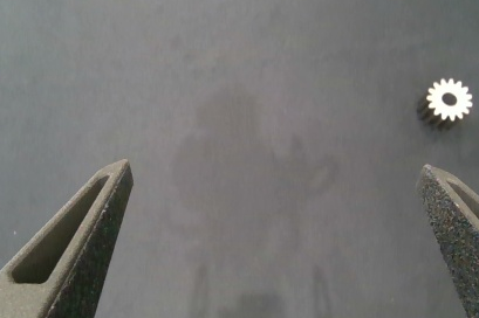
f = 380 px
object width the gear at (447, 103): 40 millimetres
